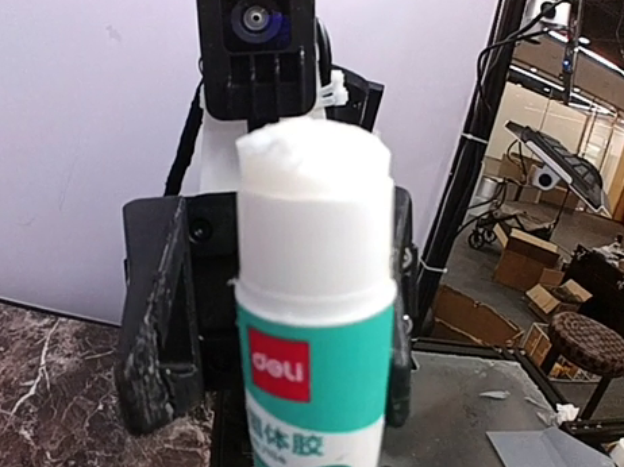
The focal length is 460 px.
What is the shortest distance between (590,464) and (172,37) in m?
0.797

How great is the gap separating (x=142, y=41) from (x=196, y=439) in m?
0.491

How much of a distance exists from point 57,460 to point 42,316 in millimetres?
264

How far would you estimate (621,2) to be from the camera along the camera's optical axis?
331.2cm

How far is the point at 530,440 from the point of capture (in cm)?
56.1

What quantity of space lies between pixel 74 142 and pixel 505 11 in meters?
0.625

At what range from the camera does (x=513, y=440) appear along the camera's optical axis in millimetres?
558

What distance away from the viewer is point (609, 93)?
4.001m

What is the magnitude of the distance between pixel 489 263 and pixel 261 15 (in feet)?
12.852

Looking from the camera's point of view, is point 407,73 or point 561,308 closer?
point 407,73

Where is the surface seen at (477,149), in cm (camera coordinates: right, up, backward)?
(23.5, 12.1, -62.6)

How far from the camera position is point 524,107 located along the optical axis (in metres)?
4.037

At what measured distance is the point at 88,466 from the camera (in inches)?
14.81

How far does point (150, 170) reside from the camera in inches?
23.83

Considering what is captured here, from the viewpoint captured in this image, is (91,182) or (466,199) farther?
(466,199)

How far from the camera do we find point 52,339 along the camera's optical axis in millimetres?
534

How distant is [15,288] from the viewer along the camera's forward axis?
642 mm

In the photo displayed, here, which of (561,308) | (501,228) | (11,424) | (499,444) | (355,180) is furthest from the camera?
(501,228)

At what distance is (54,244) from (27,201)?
78 millimetres

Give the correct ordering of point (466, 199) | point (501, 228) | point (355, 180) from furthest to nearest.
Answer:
point (501, 228), point (466, 199), point (355, 180)

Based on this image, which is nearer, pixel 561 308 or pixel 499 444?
pixel 499 444

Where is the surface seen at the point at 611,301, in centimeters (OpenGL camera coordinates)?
(210.1, -46.7, -276.8)

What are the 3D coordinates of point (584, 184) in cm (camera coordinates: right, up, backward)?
(37.3, 6.9, -56.0)
